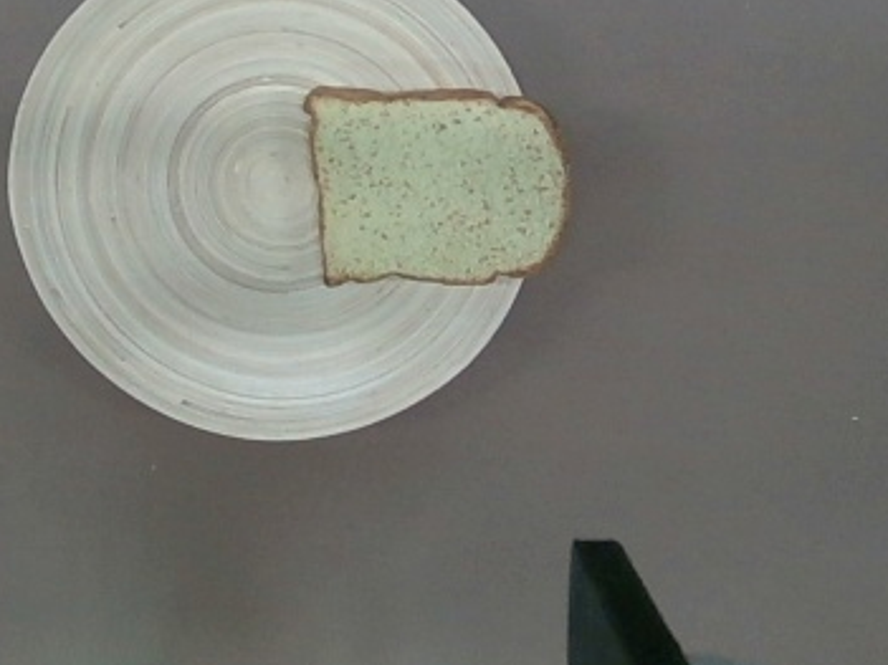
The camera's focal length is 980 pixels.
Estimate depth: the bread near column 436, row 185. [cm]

54.2 cm

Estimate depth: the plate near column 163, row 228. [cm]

58.3 cm

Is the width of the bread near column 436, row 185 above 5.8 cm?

Yes

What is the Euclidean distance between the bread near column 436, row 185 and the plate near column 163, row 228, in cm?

16.5 cm

